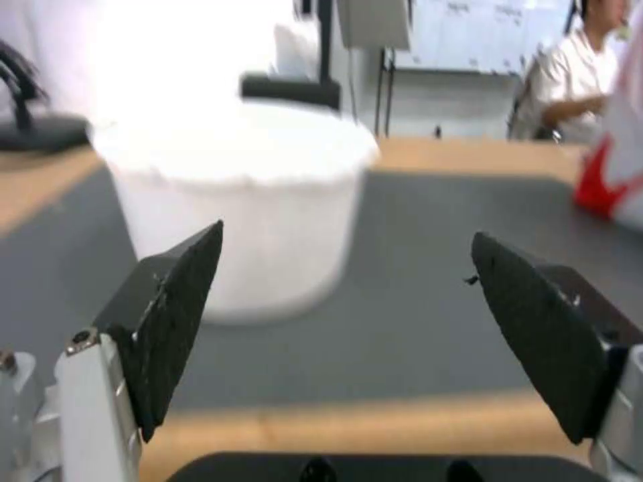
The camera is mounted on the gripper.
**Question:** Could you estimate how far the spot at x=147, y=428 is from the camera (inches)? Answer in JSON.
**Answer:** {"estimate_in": 3.2}

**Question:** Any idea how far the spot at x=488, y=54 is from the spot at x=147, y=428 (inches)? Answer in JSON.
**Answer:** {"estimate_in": 130.8}

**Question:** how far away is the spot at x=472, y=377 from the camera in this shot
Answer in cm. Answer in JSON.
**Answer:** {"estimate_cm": 22.2}

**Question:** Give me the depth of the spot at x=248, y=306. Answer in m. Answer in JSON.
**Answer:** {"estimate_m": 0.250}

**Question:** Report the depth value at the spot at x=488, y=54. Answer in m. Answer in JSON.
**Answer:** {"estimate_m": 2.774}

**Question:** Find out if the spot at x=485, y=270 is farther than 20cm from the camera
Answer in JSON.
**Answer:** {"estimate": false}

